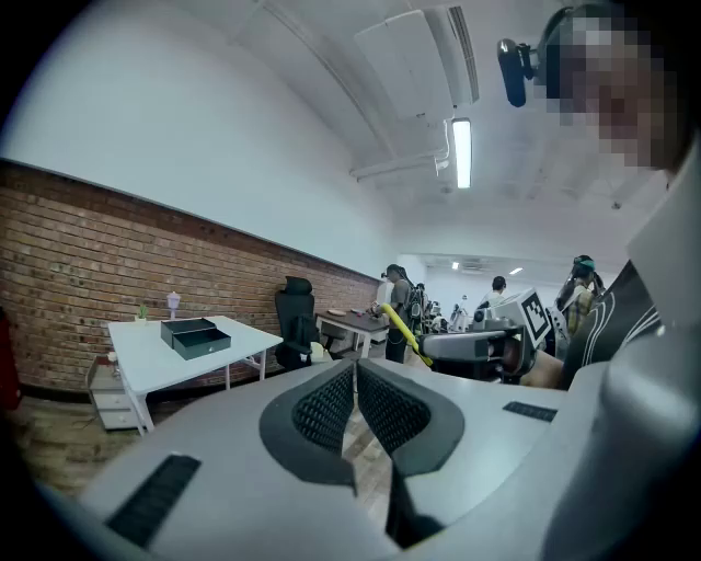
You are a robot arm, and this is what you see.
Query: Tell me which of point (362, 341) and point (461, 281) sits nearer to the lens.
Result: Point (362, 341)
Query: Please report the distance between the lens and point (263, 292). Give it in m. No need to be exact.
Result: Around 1.4 meters
Query: Depth-wise, how much farther is point (357, 181) than point (259, 298) in m? No need to be exact.
Result: Around 0.9 meters
Query: please estimate depth for point (389, 187)
Give it in m. No need to be exact.
Result: Around 2.9 meters
